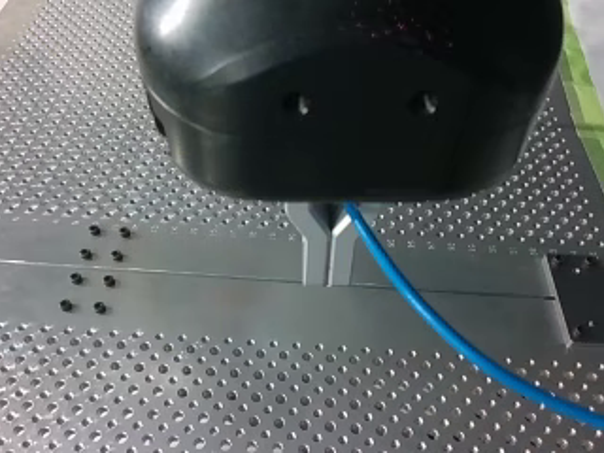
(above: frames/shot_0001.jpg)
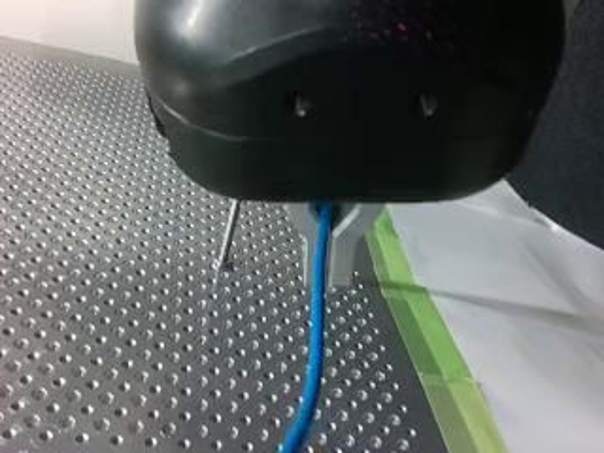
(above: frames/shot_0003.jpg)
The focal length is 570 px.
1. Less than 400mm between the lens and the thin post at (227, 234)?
no
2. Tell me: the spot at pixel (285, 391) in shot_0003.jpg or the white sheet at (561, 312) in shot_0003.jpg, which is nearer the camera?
the spot at pixel (285, 391) in shot_0003.jpg
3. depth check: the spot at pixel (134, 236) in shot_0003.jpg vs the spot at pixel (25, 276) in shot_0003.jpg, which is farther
the spot at pixel (134, 236) in shot_0003.jpg
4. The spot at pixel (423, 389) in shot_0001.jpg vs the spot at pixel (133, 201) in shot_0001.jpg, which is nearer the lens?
the spot at pixel (423, 389) in shot_0001.jpg
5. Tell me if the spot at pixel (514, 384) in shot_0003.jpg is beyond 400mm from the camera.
yes
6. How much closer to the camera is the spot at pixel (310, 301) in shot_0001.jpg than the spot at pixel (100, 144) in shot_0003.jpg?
102mm
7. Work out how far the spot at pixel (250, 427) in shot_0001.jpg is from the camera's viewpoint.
441mm
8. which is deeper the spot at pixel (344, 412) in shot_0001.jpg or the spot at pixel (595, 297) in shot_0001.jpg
the spot at pixel (595, 297) in shot_0001.jpg
